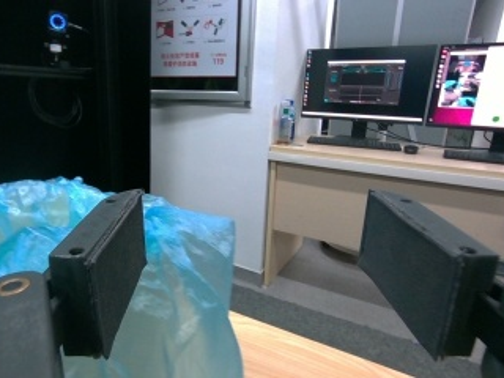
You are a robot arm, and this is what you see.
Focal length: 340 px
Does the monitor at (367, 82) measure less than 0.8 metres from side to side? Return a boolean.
true
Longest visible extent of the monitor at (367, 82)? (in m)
approximately 0.58 metres
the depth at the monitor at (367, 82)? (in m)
approximately 1.67 metres
